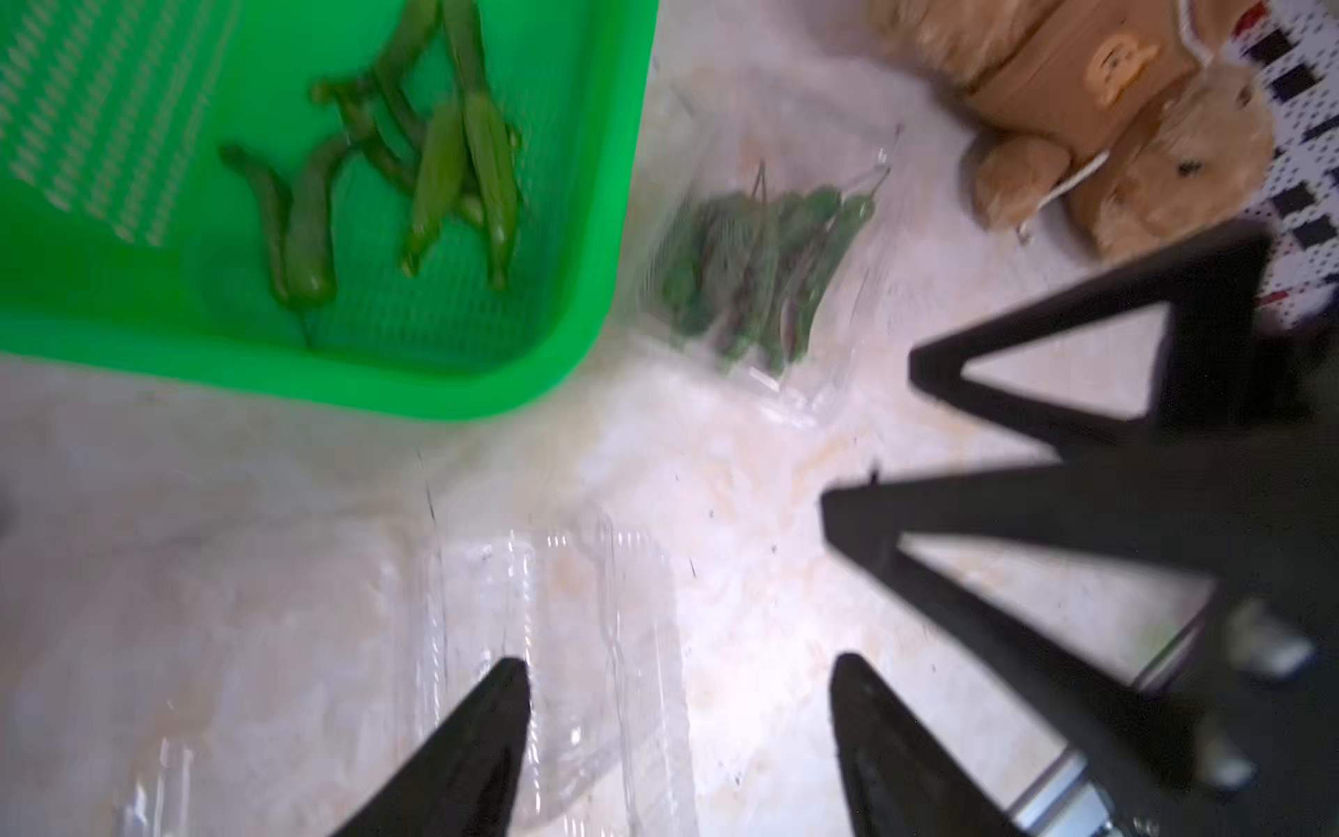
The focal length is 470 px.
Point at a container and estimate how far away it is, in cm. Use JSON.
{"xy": [769, 123], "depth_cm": 34.2}
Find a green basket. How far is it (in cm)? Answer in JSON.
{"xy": [132, 82], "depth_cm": 25.2}
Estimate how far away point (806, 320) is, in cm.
30.9
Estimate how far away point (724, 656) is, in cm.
27.6
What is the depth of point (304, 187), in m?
0.24
